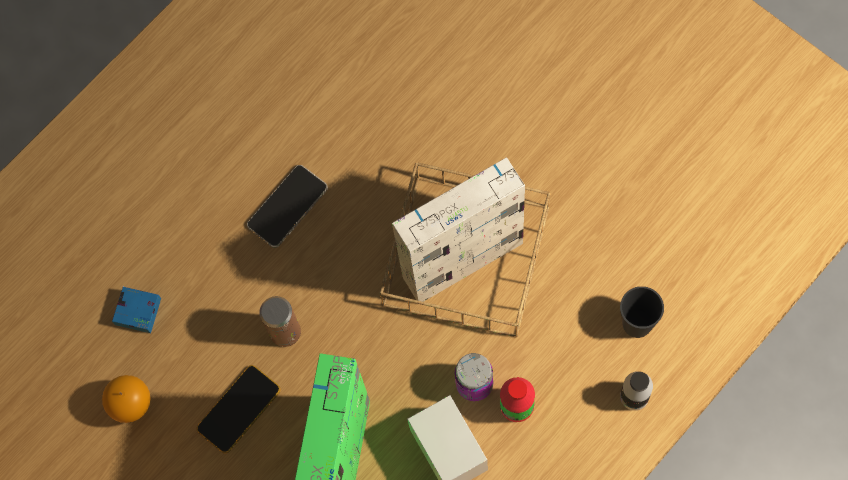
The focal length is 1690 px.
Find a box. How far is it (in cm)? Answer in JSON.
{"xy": [448, 442], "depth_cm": 268.8}
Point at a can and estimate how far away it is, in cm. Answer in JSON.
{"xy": [280, 321], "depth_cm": 272.1}
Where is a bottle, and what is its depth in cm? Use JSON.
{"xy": [636, 390], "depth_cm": 268.7}
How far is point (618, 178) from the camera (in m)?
2.911
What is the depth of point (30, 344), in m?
2.868
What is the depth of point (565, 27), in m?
3.003
